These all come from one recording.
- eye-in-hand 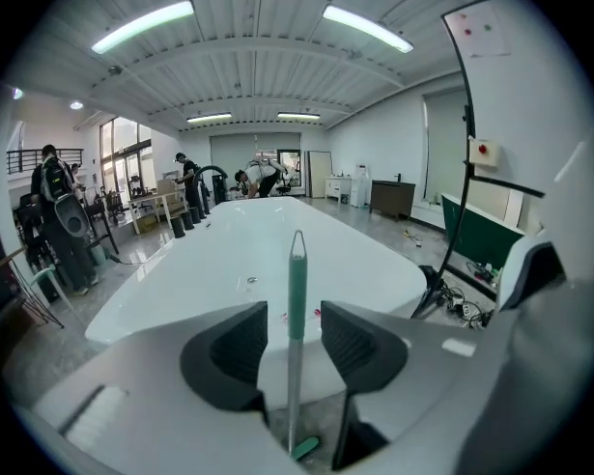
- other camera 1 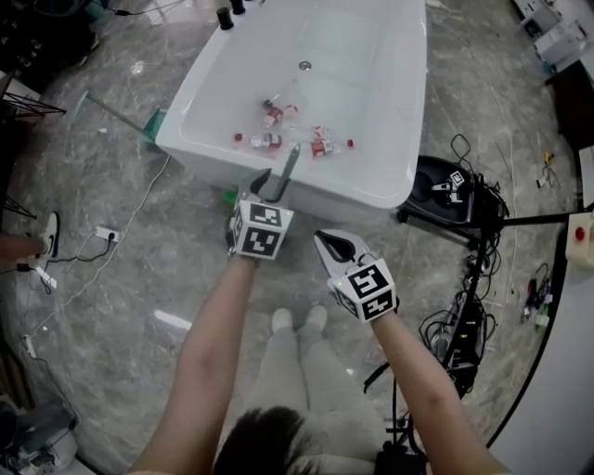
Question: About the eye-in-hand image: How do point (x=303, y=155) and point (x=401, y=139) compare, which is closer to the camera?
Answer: point (x=401, y=139)

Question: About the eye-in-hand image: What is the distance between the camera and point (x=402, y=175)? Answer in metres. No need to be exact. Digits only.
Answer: 2.5

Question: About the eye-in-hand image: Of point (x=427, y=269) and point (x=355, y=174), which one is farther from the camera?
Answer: point (x=355, y=174)

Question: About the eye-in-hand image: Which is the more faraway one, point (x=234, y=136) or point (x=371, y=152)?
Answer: point (x=234, y=136)

